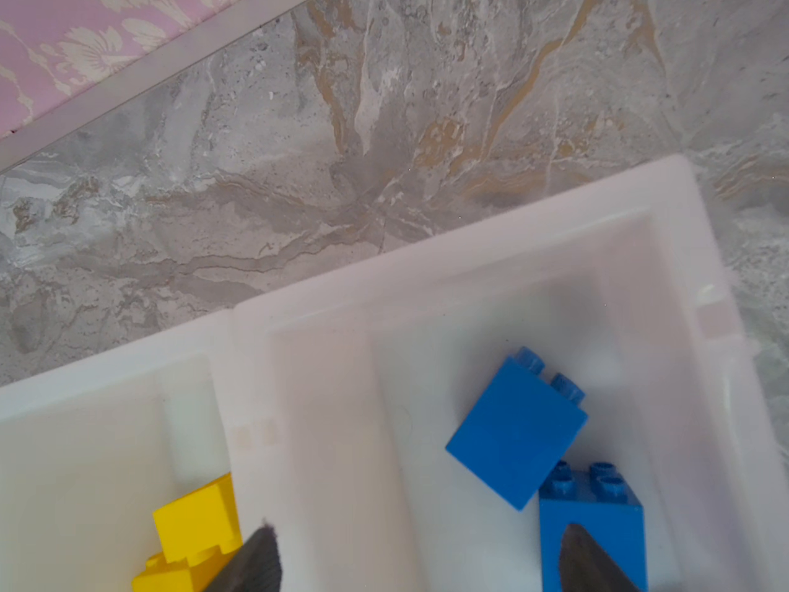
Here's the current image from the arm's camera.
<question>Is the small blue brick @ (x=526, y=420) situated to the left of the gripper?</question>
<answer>No</answer>
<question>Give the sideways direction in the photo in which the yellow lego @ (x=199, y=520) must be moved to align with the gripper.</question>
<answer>Right</answer>
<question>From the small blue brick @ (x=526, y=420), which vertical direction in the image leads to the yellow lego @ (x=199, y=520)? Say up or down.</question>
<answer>Down</answer>
